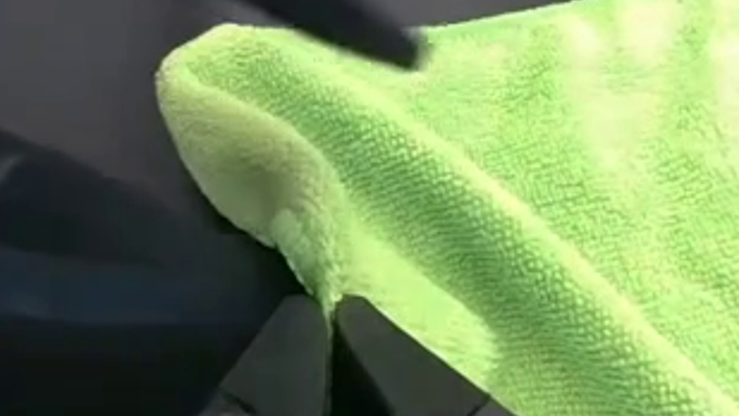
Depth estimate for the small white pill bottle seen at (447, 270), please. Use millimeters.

I can't tell, because I don't see any small white pill bottle.

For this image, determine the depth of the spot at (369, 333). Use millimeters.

91 mm, roughly.

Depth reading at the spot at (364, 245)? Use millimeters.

Its depth is about 187 mm.

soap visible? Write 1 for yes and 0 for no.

0

